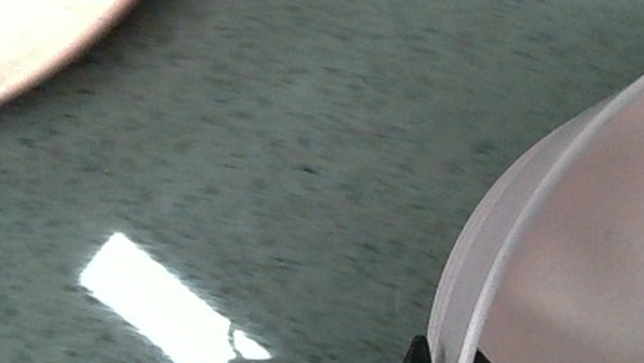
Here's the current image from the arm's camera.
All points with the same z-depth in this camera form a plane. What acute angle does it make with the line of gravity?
about 82°
